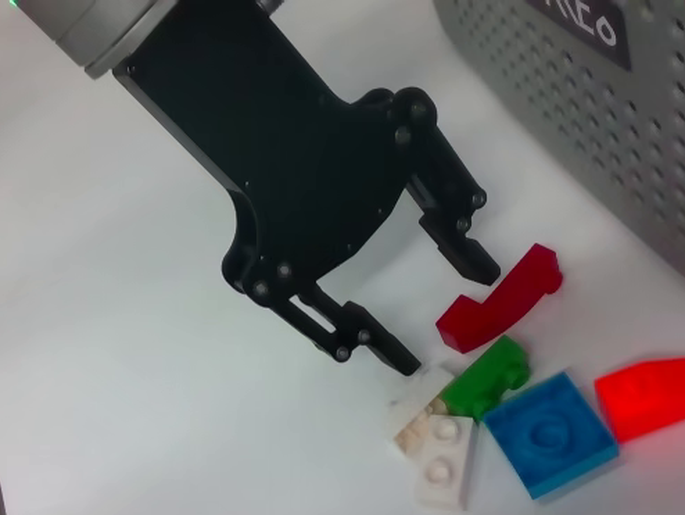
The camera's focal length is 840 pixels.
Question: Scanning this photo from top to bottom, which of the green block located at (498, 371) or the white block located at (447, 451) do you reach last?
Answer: the white block

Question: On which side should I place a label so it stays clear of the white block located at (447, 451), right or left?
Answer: left

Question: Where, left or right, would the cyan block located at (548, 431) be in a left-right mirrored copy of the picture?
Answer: left

